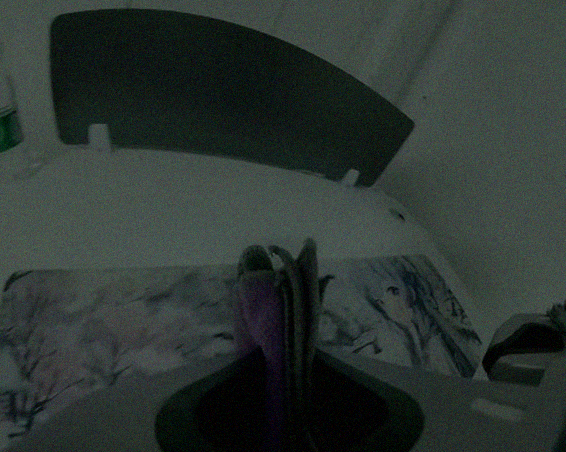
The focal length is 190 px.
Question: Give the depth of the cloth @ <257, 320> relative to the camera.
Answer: 8.8 cm

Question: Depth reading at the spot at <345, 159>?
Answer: 50.4 cm

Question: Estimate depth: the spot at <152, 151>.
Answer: 34.9 cm

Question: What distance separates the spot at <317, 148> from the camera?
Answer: 46.1 cm

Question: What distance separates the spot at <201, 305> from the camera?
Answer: 17.7 cm

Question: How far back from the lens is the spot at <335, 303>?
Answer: 24.0 cm

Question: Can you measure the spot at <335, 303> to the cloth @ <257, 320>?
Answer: 18.2 cm

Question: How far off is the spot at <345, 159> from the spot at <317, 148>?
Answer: 9.4 cm

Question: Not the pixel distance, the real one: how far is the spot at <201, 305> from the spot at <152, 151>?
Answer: 34.4 cm

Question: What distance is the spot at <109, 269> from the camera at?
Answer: 16.3 cm

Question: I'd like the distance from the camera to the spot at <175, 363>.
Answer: 12.8 cm

